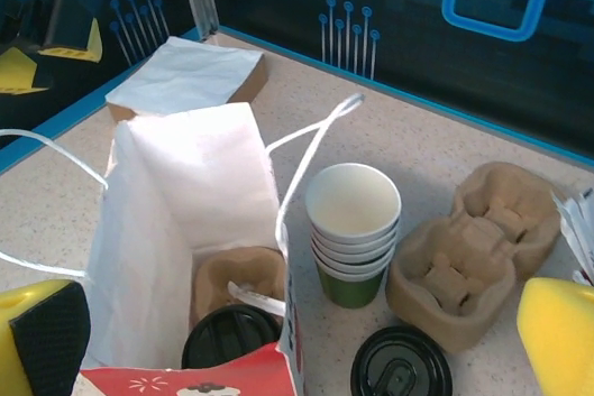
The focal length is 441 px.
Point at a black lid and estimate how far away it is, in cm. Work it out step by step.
Pixel: (402, 369)
Endpoints: (352, 362), (447, 362)
Size in pixels = 447 - 352 = 95 px
Physical size ~ 8.7 cm
Depth = focal length * physical size / size in pixels = 441 * 8.7 / 95 = 40.4 cm
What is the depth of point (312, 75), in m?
0.837
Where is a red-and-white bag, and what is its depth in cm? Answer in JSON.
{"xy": [185, 190], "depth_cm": 43.7}
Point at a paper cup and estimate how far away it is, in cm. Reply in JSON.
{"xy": [352, 213], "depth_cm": 41.8}
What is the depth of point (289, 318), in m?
0.257
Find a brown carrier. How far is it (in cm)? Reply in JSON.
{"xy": [471, 246], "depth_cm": 44.3}
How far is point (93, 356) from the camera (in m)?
0.254
